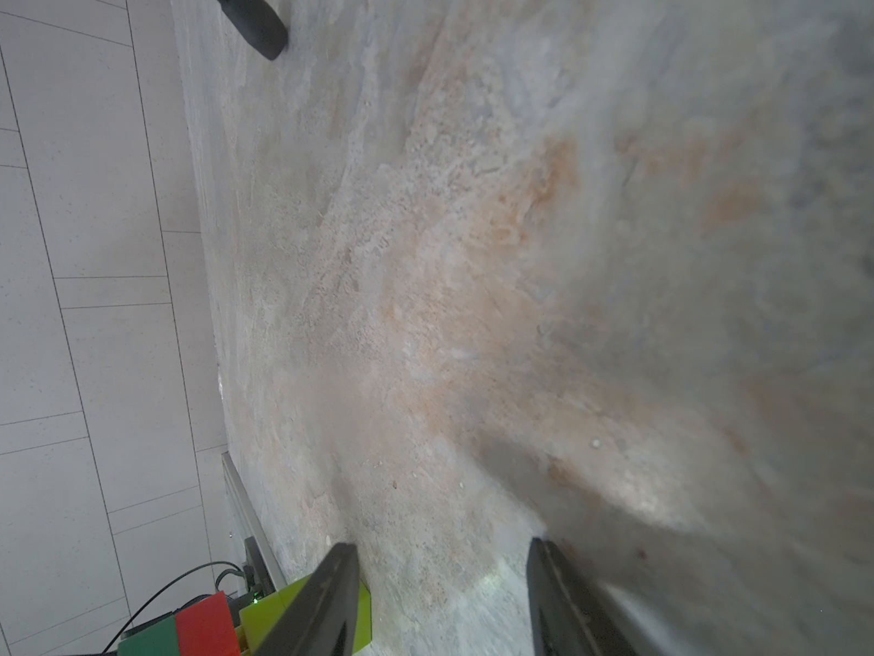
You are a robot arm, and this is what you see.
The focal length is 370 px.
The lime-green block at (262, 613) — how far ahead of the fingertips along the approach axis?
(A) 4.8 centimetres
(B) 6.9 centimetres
A

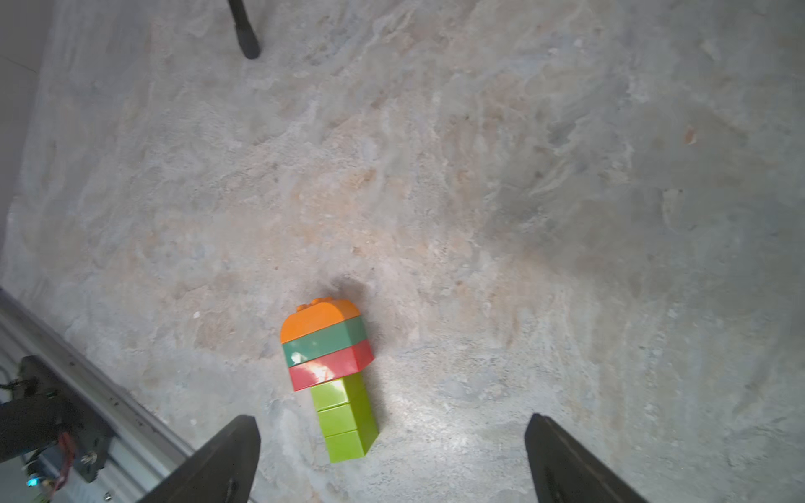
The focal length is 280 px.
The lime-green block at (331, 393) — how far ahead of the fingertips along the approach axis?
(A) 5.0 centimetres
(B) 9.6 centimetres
B

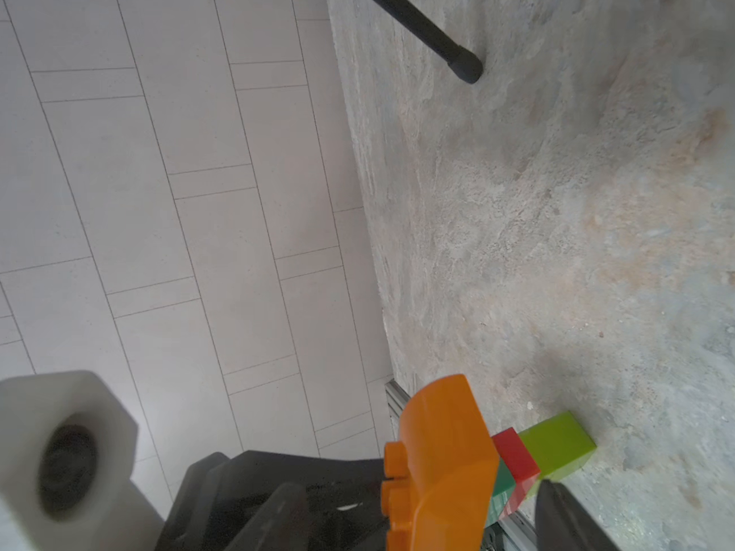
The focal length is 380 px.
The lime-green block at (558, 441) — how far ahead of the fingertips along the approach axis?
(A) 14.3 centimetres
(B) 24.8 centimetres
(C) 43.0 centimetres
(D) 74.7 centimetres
A

